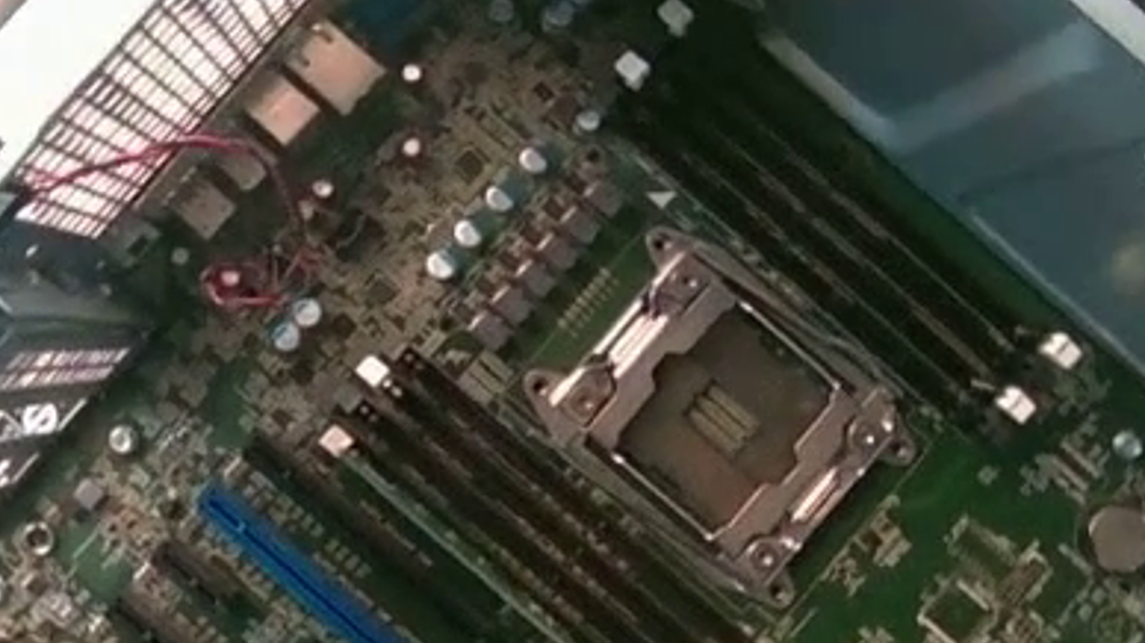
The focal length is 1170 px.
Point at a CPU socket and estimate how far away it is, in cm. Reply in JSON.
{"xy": [745, 423], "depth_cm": 34.8}
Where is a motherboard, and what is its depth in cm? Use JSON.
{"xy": [573, 396], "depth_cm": 34.4}
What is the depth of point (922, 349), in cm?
34.9
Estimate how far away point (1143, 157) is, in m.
0.252
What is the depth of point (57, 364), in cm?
28.6
